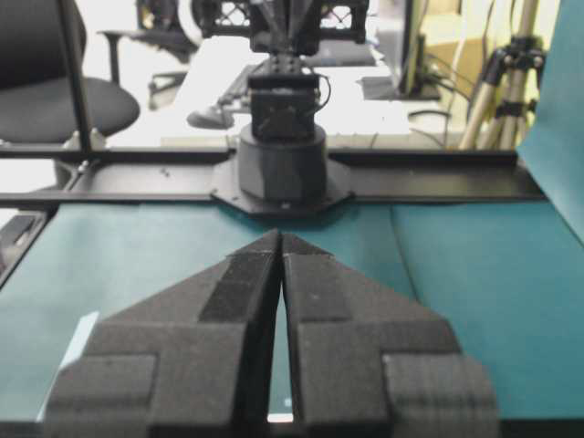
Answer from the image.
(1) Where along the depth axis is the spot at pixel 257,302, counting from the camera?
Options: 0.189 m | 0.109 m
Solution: 0.109 m
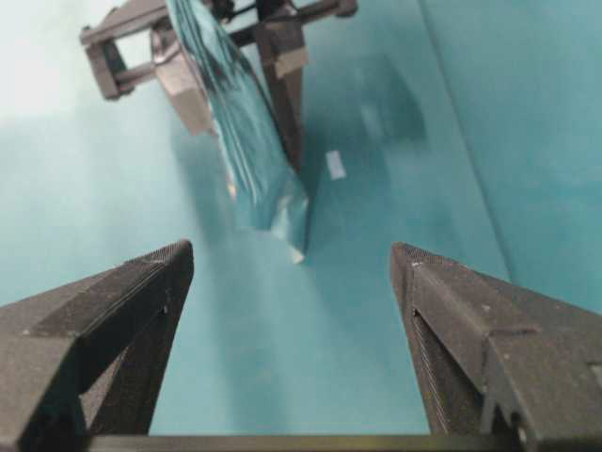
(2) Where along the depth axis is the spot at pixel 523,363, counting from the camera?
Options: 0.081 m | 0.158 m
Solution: 0.081 m
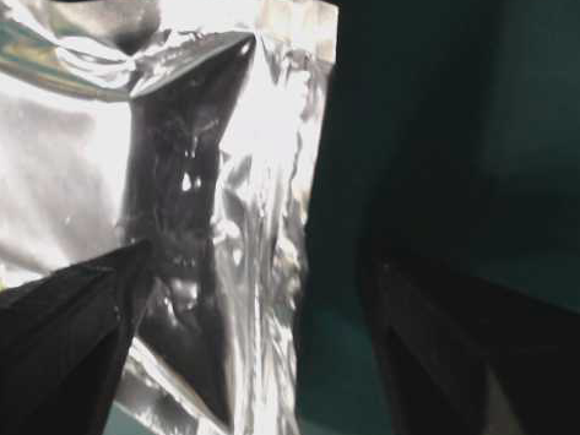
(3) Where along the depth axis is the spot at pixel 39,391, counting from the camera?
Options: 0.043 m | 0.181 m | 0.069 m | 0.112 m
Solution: 0.112 m
